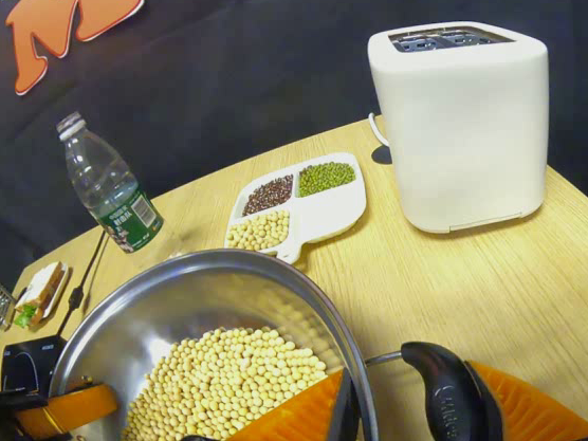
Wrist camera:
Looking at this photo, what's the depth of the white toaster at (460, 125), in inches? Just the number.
7
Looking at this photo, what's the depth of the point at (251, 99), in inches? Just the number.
23
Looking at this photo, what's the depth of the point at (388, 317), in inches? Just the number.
8
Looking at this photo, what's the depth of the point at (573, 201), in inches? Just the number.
8
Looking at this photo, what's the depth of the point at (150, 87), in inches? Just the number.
21
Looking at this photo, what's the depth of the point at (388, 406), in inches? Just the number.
6
